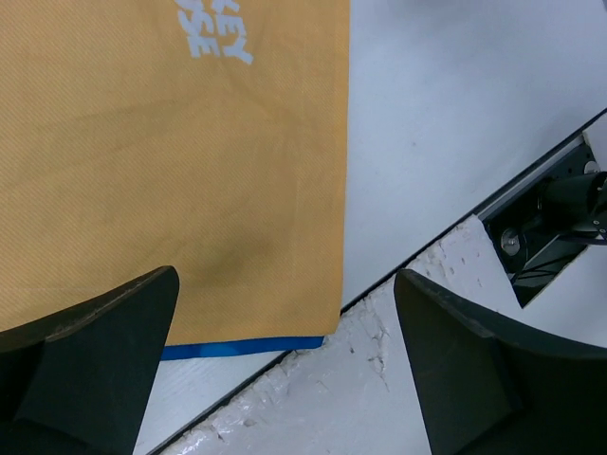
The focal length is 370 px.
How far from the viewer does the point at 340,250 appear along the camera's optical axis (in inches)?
13.19

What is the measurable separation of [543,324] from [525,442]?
1.436ft

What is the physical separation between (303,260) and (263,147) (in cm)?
10.2

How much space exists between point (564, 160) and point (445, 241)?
0.652ft

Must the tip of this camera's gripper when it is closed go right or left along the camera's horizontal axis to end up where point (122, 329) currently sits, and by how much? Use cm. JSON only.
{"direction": "left", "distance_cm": 4.5}

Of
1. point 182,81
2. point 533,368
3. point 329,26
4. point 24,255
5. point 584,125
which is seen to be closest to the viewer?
point 533,368

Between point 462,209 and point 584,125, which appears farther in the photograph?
point 584,125

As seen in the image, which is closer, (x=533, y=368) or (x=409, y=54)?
(x=533, y=368)

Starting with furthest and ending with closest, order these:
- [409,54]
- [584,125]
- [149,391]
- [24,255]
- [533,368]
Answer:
[584,125] > [409,54] > [24,255] > [149,391] > [533,368]

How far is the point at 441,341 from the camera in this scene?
102 millimetres

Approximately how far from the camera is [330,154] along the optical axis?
33.3 centimetres

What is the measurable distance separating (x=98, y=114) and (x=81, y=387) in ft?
0.778

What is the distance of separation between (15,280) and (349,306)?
261 mm

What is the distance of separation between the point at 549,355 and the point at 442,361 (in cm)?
4.3

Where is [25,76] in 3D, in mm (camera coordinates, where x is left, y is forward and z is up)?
(187, 250, 107)

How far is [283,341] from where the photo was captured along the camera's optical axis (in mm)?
316

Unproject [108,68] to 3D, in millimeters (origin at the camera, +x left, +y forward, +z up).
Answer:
(140, 268, 120)

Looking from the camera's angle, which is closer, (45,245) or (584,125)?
(45,245)

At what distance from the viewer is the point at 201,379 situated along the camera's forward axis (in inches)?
11.48

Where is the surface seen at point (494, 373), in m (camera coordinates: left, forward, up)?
(-0.039, 0.074, -0.028)

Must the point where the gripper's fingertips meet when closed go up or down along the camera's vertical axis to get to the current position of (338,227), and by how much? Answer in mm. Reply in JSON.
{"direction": "up", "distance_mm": 22}

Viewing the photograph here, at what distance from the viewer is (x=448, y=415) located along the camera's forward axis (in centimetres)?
9.8

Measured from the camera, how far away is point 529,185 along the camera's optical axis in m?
0.417

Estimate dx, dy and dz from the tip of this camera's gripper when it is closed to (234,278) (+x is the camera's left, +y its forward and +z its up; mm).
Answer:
(47, 150, -19)

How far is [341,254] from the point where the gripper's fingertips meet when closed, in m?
0.191

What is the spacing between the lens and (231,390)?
0.984ft

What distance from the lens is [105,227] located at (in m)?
0.267
